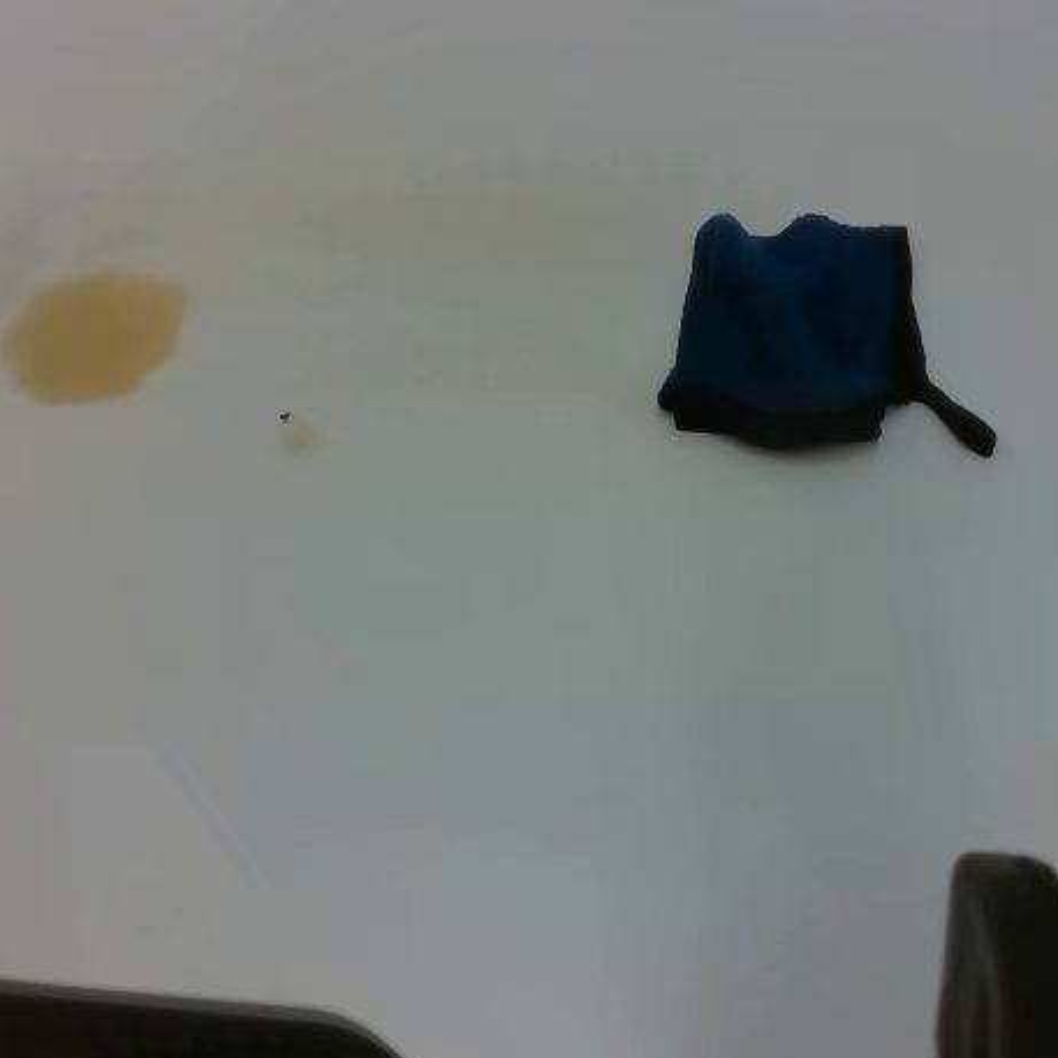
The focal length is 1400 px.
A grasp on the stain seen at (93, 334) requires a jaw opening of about 0.076 m.
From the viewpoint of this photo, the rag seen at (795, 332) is 0.597 m away.
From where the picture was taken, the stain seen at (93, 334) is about 0.627 m away.
